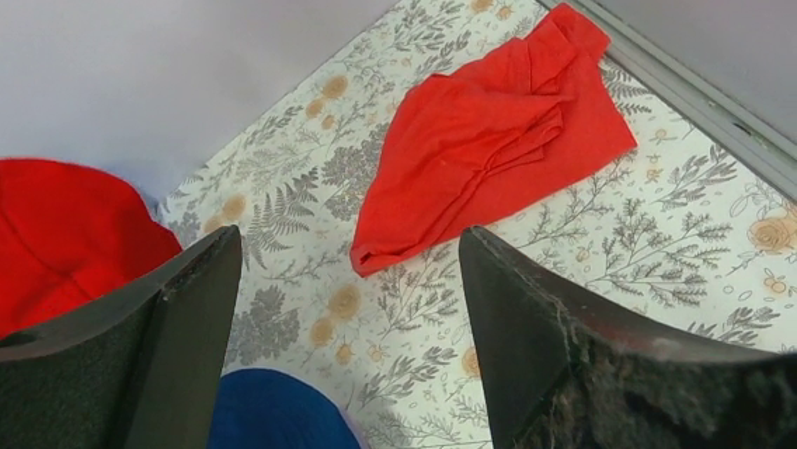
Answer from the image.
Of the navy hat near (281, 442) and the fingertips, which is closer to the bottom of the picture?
The navy hat near (281, 442)
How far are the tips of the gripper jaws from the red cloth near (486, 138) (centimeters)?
43.4cm
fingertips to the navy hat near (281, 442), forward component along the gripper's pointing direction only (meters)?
0.024m
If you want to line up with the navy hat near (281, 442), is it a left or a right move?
Left
